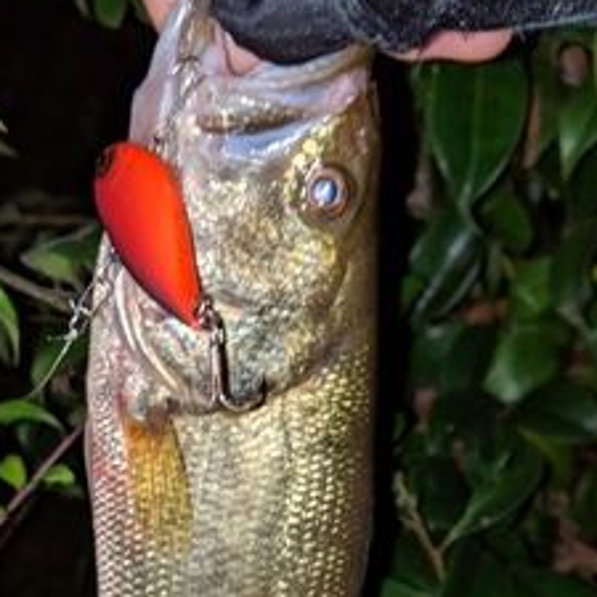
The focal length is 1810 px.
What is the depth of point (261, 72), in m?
0.477
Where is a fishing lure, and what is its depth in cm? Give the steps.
Location: (163, 250)
Edges: (112, 147), (240, 409)
Apparent size = sqrt((240 - 112)^2 + (409 - 147)^2) = 292 px
Physical size: about 7.5 cm
Distance from the camera = focal length * physical size / apparent size = 1810 * 7.5 / 292 = 46.5 cm
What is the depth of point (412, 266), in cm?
67.7
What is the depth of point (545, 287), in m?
0.702
